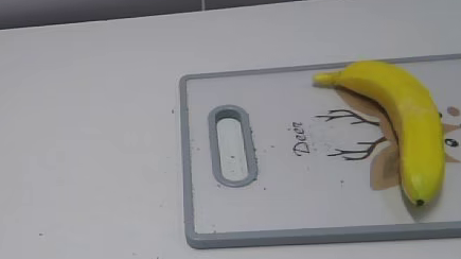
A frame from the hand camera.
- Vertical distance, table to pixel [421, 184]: 3.2 centimeters
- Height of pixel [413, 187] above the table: 3.2 centimeters
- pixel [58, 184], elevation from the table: 0.0 centimeters
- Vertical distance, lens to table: 34.7 centimeters
